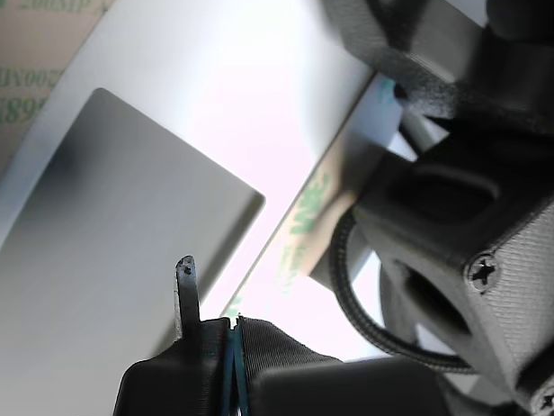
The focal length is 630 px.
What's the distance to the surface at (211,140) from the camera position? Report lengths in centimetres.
~16.4 cm
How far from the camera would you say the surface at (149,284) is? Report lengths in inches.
~6.7 in
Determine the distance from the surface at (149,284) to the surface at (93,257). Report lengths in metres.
~0.023 m
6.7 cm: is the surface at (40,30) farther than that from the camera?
yes
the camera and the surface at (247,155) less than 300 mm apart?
yes
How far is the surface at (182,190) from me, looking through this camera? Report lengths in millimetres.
~164 mm
